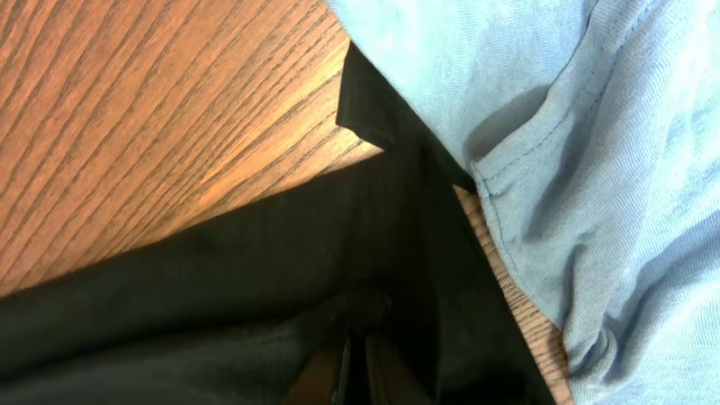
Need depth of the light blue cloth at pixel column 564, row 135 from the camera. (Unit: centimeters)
About 11.9 cm from the camera.
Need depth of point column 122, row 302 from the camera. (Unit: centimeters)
About 19.2 cm from the camera.
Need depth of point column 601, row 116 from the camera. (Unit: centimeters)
About 11.1 cm from the camera.
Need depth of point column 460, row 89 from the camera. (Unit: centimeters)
About 12.7 cm from the camera.
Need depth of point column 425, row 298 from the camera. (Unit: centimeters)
About 15.5 cm from the camera.
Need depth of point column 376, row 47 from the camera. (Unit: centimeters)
About 12.9 cm from the camera.
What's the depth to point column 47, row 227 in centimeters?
Approximately 19.2 cm.
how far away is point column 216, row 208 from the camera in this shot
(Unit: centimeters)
Estimated at 16.9 cm.
